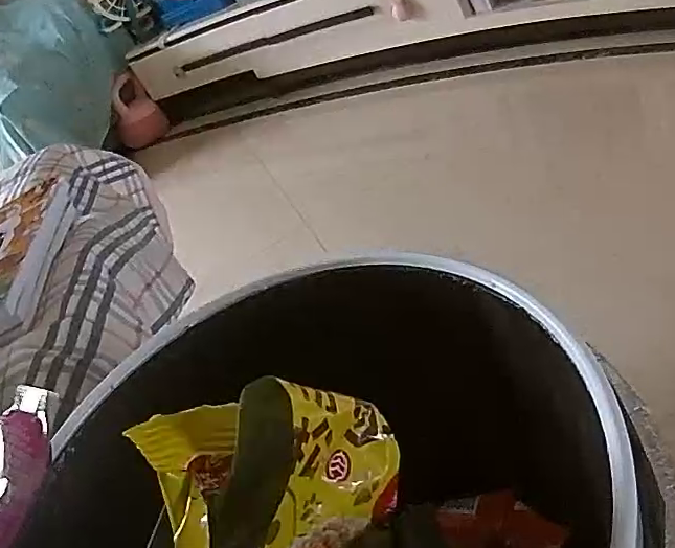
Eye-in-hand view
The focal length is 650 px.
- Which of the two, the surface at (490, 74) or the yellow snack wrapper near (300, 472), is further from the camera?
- The surface at (490, 74)
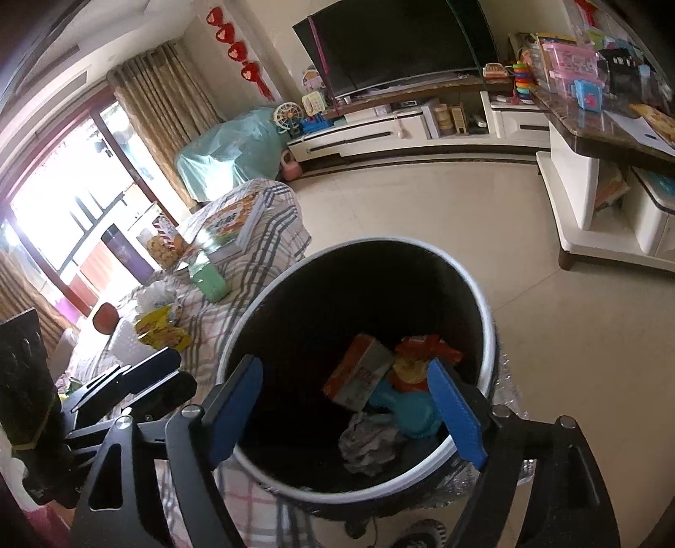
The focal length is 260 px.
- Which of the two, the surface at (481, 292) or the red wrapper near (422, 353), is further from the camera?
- The red wrapper near (422, 353)
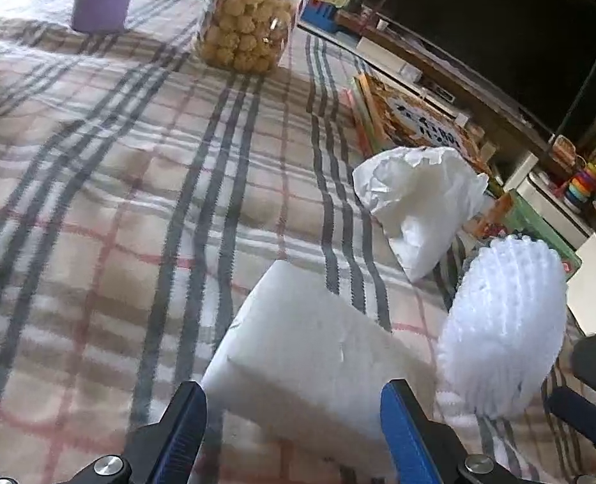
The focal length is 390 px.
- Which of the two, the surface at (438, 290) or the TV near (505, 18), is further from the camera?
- The TV near (505, 18)
